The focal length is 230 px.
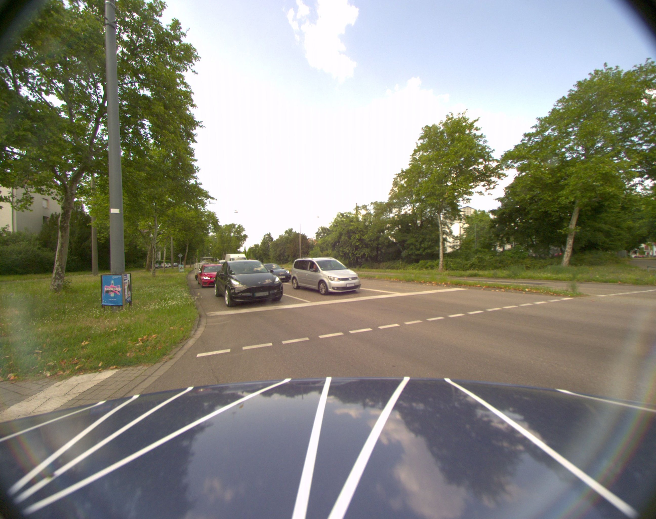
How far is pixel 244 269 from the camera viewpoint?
9.17 metres

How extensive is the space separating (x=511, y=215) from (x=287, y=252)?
54.7m

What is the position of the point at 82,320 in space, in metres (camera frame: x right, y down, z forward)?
(-6.79, 1.60, 6.34)

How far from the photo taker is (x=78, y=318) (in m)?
6.53

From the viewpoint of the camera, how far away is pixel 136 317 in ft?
20.9

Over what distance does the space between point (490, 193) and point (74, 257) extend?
52278mm

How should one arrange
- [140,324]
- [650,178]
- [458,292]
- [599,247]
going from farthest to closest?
[599,247] → [650,178] → [458,292] → [140,324]

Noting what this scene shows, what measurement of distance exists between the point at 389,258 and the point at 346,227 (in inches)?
300

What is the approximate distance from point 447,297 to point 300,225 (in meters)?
55.5

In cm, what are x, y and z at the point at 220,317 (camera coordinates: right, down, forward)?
(-336, 169, 709)

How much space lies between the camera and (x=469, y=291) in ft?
34.2

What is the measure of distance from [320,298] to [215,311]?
159 inches

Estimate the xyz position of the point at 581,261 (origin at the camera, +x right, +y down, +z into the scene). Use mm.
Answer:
(24394, -94, 22276)

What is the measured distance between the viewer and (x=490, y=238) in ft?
91.7

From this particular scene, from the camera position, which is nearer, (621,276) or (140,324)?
(140,324)

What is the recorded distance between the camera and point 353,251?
33.8 metres

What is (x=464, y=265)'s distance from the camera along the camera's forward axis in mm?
24137

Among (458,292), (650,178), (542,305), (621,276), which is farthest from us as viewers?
(650,178)

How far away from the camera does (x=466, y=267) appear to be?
23.7m

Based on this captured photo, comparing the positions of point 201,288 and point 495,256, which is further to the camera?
point 495,256

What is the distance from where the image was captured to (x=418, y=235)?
2685cm

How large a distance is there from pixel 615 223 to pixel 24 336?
43.6 m

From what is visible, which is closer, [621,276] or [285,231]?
[621,276]
